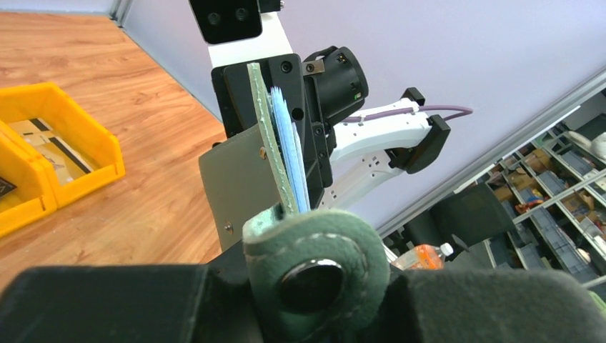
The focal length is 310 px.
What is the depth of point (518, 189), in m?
5.029
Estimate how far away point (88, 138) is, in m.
0.512
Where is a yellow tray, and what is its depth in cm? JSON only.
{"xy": [38, 100], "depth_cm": 49.2}
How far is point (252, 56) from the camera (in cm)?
21.3
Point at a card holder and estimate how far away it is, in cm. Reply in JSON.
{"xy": [239, 180], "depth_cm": 16.4}
